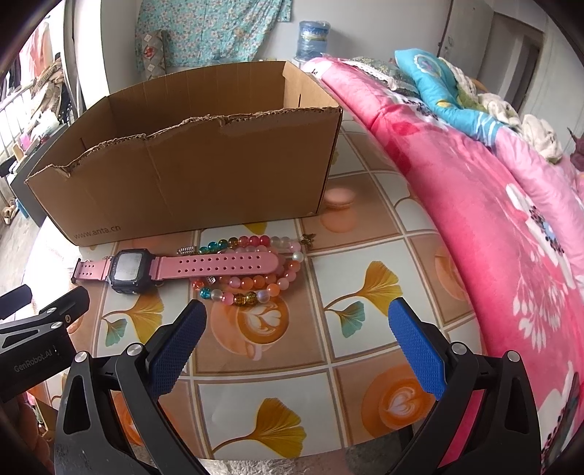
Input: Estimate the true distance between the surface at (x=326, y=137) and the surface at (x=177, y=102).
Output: 0.237 m.
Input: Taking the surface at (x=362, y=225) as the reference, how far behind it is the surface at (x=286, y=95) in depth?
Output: 0.036 m.
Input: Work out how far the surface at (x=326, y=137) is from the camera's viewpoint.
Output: 0.150 m.
